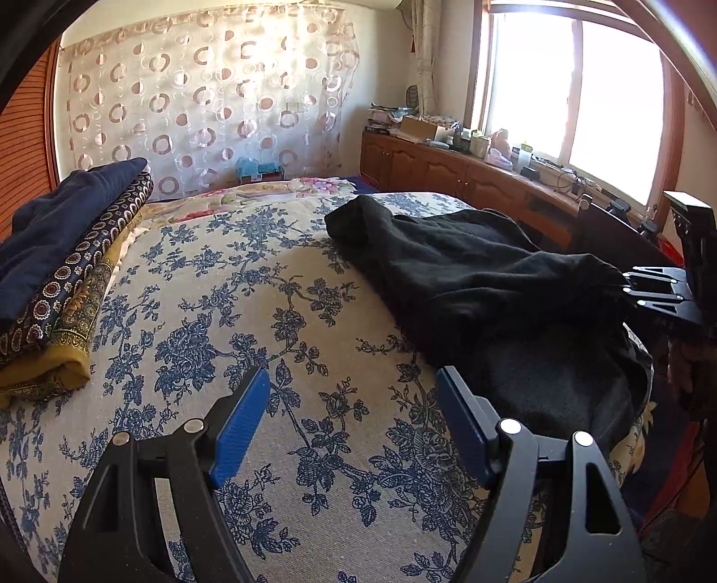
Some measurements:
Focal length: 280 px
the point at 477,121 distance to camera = 1429 mm.
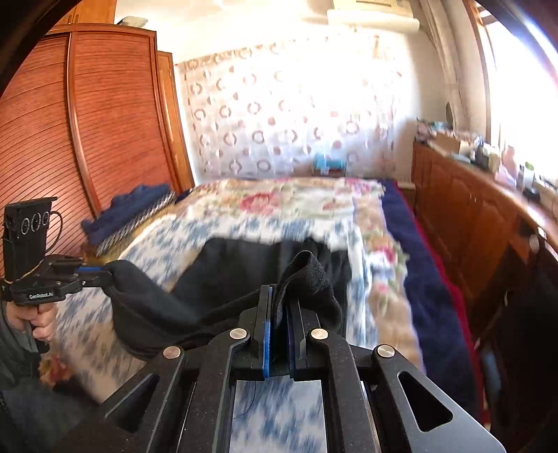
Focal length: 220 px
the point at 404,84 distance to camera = 1308 mm.
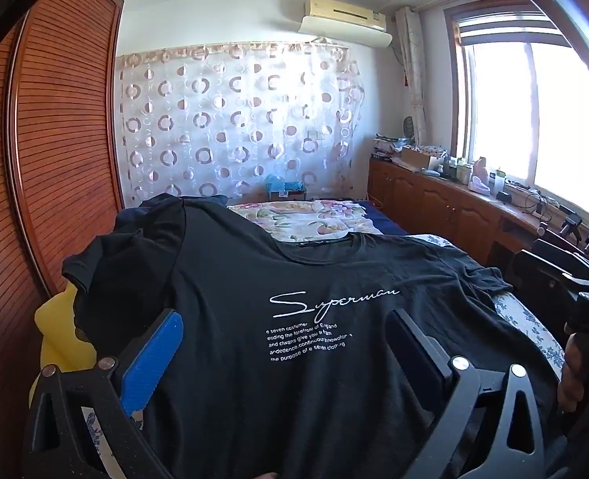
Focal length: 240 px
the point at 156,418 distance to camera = 140 mm.
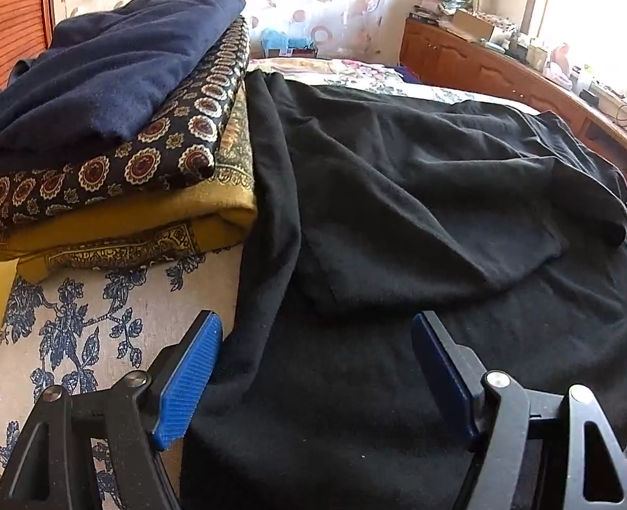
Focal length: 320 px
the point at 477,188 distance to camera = 186 mm.
